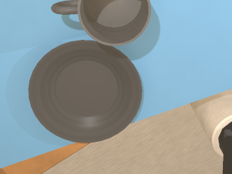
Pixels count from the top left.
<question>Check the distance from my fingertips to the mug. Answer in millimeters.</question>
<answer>approx. 363 mm</answer>
